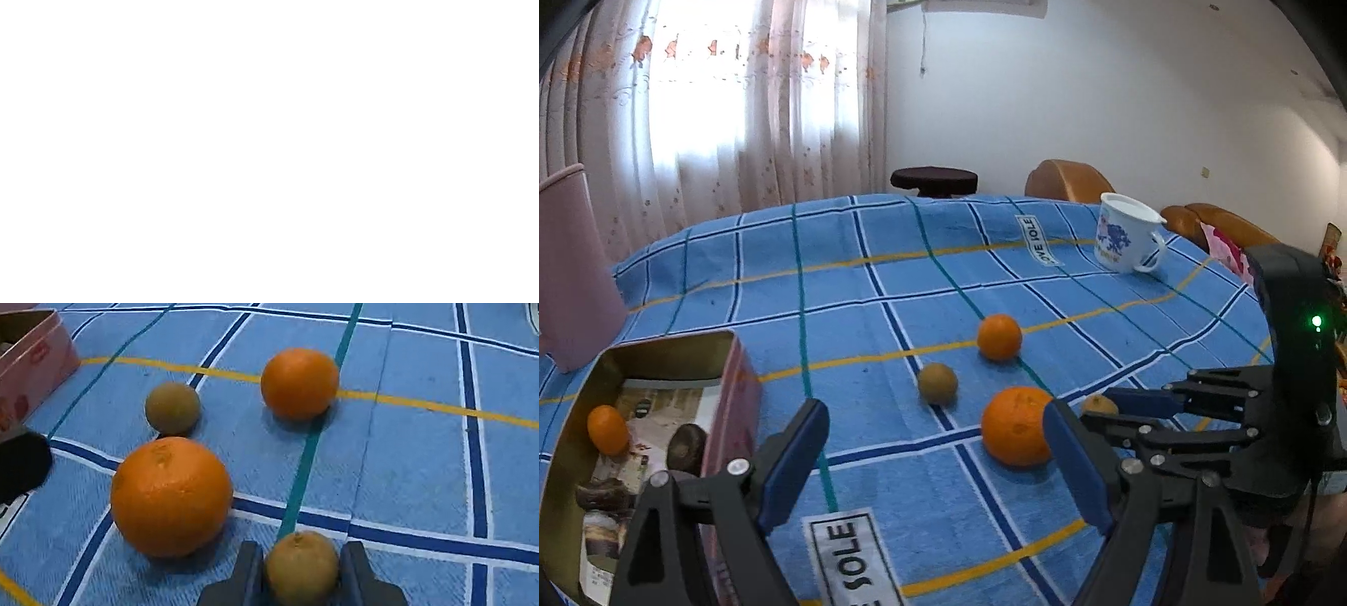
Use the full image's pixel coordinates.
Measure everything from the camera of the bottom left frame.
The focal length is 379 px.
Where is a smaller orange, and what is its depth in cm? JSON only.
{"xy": [301, 382], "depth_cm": 16.8}
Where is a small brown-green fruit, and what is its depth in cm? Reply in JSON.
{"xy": [302, 570], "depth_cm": 11.1}
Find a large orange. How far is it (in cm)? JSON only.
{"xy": [171, 496], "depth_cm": 12.1}
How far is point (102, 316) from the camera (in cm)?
30.1
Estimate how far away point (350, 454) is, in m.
0.17
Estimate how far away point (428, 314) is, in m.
0.25
